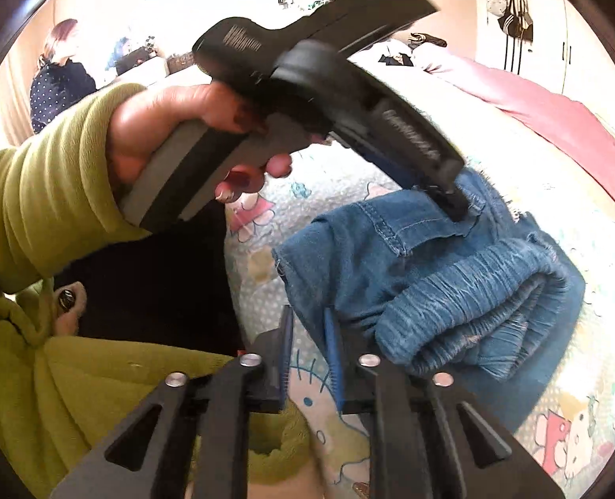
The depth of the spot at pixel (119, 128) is 0.086 m.
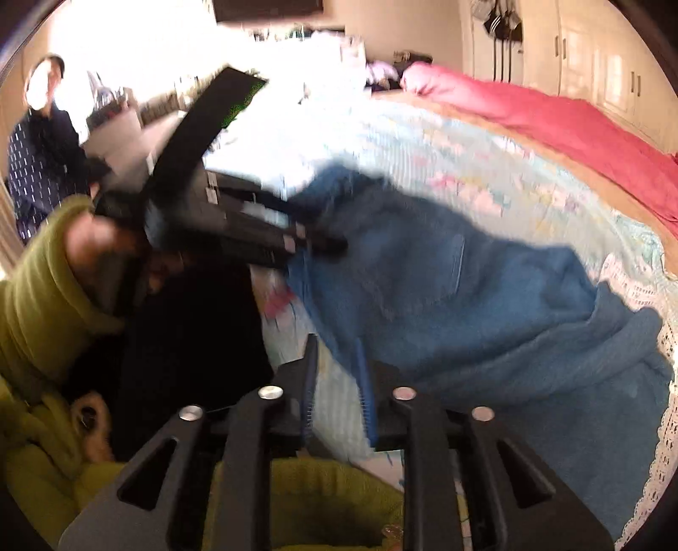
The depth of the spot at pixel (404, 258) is 0.195 m.
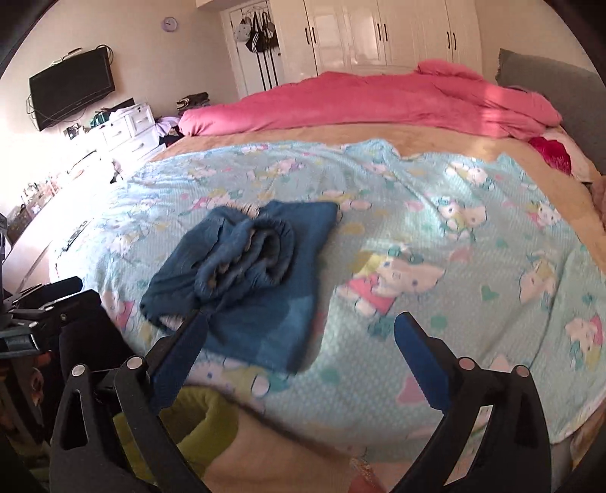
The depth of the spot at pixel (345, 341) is 0.192 m.
